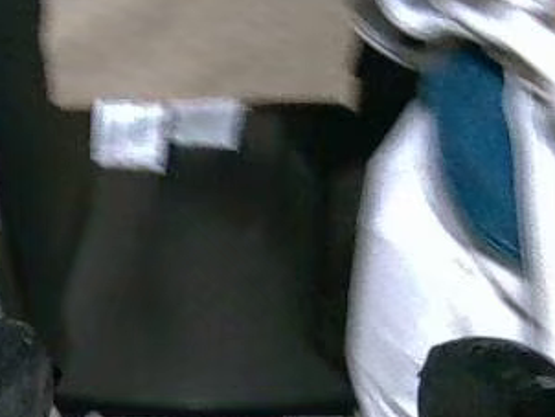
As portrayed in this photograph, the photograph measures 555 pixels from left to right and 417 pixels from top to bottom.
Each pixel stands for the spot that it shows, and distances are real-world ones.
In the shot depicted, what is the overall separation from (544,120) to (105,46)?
47.1cm

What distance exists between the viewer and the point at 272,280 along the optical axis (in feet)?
2.848

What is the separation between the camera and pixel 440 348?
102 millimetres

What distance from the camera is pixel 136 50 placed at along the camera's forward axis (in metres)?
0.702

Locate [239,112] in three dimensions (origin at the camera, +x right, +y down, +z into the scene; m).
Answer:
(-0.039, -0.092, 0.739)

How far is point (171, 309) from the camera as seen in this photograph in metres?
0.894

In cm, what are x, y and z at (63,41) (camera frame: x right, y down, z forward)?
(-20.3, -15.8, 70.1)

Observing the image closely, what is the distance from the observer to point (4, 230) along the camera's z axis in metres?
0.846

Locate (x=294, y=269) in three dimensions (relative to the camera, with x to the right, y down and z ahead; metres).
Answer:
(0.018, 0.070, 0.861)

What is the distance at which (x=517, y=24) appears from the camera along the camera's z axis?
13.69 inches

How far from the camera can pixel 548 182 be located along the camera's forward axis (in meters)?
0.332

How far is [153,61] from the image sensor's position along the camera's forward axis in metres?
0.709

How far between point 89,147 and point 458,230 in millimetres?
499

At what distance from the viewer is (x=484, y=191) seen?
361 millimetres

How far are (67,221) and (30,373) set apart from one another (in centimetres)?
78.0

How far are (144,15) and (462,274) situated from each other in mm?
420
